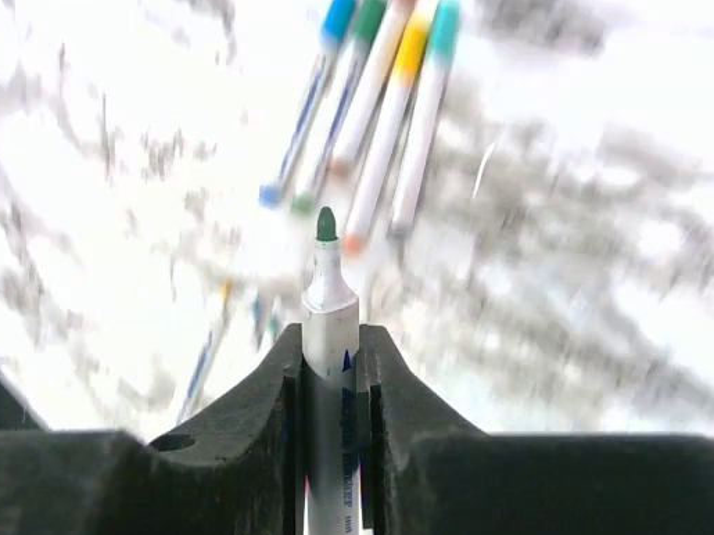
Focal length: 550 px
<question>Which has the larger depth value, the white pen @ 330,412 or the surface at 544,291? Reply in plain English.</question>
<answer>From the camera's viewpoint, the farther of the white pen @ 330,412 and the surface at 544,291 is the surface at 544,291.</answer>
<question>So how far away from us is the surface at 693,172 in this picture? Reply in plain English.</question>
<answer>The z-distance from the camera to the surface at 693,172 is 9.4 inches.</answer>
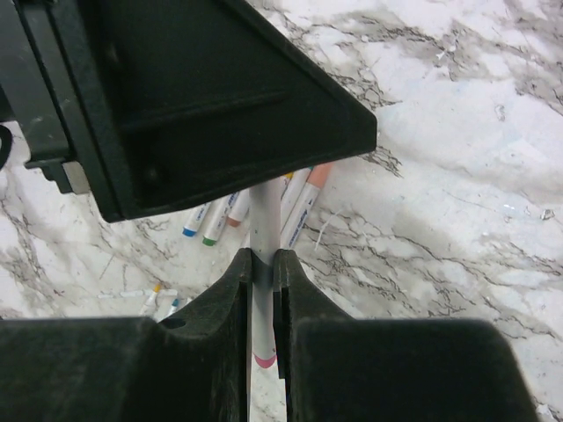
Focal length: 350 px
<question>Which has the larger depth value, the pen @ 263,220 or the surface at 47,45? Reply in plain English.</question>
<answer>From the camera's viewpoint, the farther of the pen @ 263,220 and the surface at 47,45 is the pen @ 263,220.</answer>
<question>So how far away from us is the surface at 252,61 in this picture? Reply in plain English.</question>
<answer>The z-distance from the camera to the surface at 252,61 is 3.8 inches.</answer>
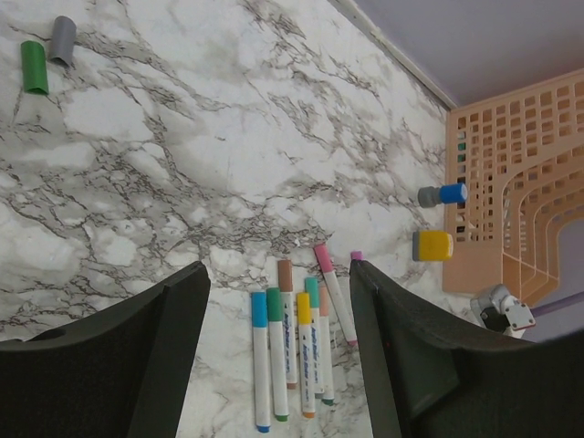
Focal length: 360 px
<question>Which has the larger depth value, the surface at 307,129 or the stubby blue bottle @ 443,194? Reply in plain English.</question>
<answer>From the camera's viewpoint, the farther of the surface at 307,129 and the stubby blue bottle @ 443,194 is the stubby blue bottle @ 443,194.</answer>
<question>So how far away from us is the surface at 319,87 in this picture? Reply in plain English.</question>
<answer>The z-distance from the camera to the surface at 319,87 is 16.2 inches.</answer>
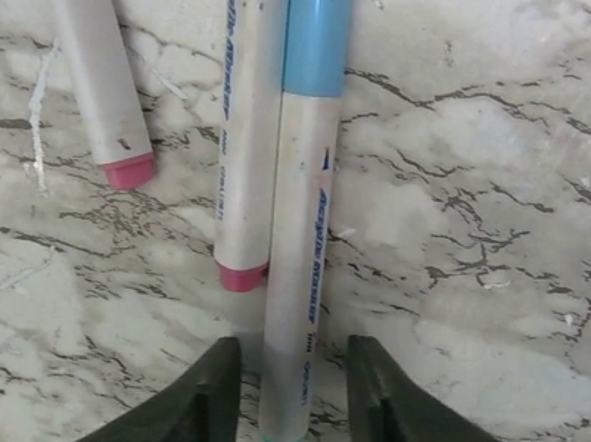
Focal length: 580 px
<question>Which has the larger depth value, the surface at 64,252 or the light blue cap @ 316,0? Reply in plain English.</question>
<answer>From the camera's viewpoint, the farther of the surface at 64,252 and the light blue cap @ 316,0 is the surface at 64,252.</answer>
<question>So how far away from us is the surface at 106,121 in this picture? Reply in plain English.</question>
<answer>The z-distance from the camera to the surface at 106,121 is 5.0 inches.</answer>
